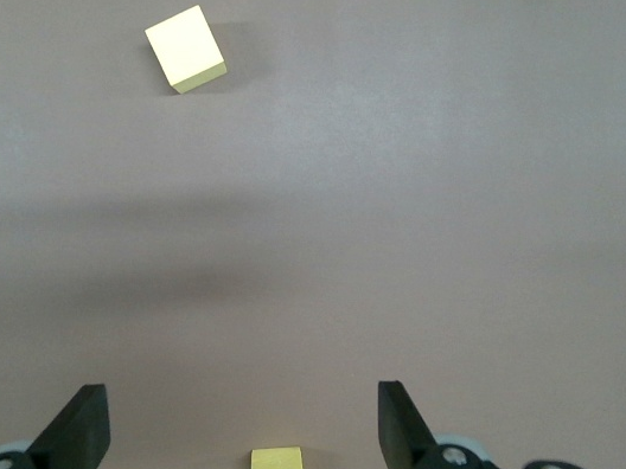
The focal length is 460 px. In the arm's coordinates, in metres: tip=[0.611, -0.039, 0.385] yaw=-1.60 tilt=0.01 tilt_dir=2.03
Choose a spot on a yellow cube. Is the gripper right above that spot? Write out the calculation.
Yellow cube: pixel (183, 43)
Going straight down, the gripper lands at: (266, 233)
Offset right in the image ≈ -0.080 m
Offset up in the image ≈ 0.205 m
Image right, in the arm's axes = (cos(yaw), sin(yaw)) = (cos(-1.60), sin(-1.60)) = (-0.029, -1.000)
Image up, in the arm's axes = (-sin(yaw), cos(yaw)) = (1.000, -0.029)
Move = offset right × image right + offset up × image up = -0.080 × (-0.029, -1.000) + 0.205 × (1.000, -0.029) = (0.207, 0.074) m
New position = tip + move = (0.611, -0.039) + (0.207, 0.074) = (0.818, 0.035) m
Length of the move = √(0.207² + 0.074²) = 0.220 m
Lined up (within 0.02 m)? 0.220 ≥ 0.02, so no
